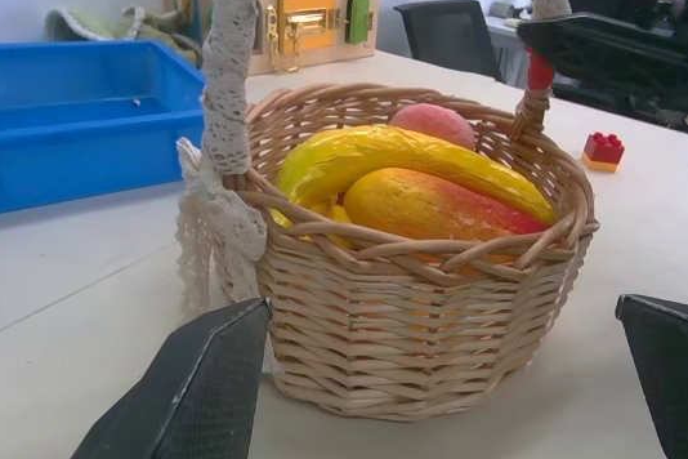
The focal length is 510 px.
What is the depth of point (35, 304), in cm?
28.3
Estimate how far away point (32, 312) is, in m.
0.278
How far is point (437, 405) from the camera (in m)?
0.232
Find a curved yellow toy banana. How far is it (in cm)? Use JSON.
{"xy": [324, 165], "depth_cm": 25.8}
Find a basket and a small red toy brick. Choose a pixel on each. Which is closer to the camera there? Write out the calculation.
Basket: pixel (394, 329), depth ≈ 19.9 cm
Small red toy brick: pixel (603, 151), depth ≈ 55.1 cm
Comparison: 19.9 < 55.1
Closer: basket
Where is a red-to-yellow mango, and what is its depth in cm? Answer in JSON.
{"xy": [403, 203], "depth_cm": 25.0}
